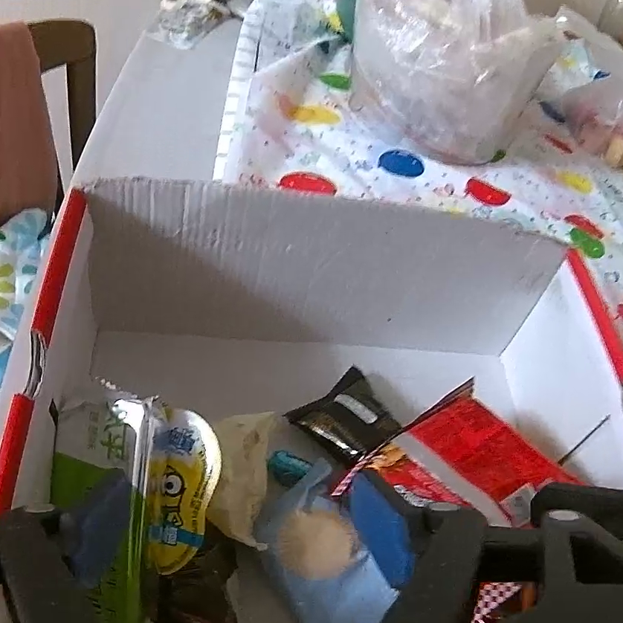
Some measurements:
### Reply with right or left: which side of the yellow snack pack is the black packet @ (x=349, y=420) on in the image?
right

### Is the gripper opening of 6.3 cm wide enough to fit around the yellow snack pack?
Yep.

### Answer up or down. In the frame, which way is the white cardboard box @ (x=217, y=299) from the black packet?
up

